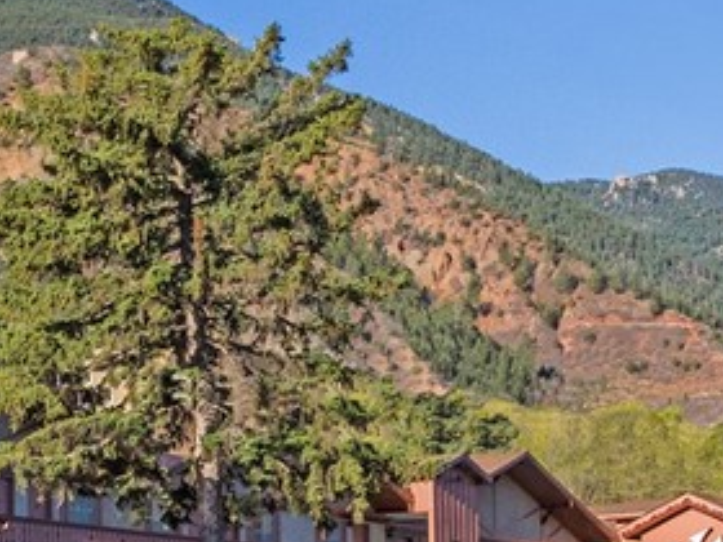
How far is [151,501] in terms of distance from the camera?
179ft

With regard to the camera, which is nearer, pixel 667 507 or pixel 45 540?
pixel 667 507

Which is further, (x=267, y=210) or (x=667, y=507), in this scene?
(x=267, y=210)

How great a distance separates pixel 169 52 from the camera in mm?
53816

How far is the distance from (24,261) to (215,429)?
17.5 ft

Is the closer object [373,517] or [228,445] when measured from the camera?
[228,445]

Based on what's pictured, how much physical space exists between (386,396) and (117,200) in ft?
24.5

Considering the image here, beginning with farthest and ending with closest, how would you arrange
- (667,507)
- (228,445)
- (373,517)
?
(373,517), (228,445), (667,507)

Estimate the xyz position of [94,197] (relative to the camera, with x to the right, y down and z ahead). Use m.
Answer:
(-5.57, -1.53, 51.69)

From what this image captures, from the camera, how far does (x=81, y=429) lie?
166ft

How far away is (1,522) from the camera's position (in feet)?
165

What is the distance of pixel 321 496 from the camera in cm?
5064

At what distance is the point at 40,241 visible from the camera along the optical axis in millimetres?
51804

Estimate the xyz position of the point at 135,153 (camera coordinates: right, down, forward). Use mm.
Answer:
(-4636, -2406, 50947)

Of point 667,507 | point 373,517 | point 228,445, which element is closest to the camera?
point 667,507

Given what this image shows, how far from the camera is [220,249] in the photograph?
51726 millimetres

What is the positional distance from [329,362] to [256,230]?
10.4 ft

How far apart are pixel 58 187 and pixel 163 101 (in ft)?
9.35

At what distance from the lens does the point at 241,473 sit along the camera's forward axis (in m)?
52.8

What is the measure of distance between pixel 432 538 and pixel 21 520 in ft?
57.8

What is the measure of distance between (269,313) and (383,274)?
2.81m

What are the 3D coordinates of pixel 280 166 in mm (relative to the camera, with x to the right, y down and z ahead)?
(-1716, -2206, 52361)

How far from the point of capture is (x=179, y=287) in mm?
51528
